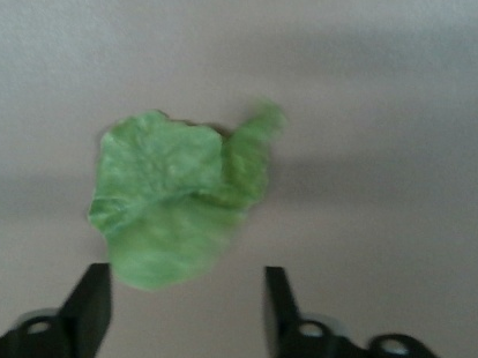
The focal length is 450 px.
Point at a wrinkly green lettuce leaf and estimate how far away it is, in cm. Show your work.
Location: (177, 198)
Edge pixels: (92, 205), (263, 191)
Apparent span = √((263 - 92)² + (205 - 191)²) = 172 px
Real span ≈ 11.5 cm
Distance = focal length × real span / apparent span = 450 × 11.5 / 172 = 30.1 cm
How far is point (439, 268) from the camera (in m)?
0.320
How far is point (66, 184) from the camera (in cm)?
29.7
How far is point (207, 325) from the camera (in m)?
0.321
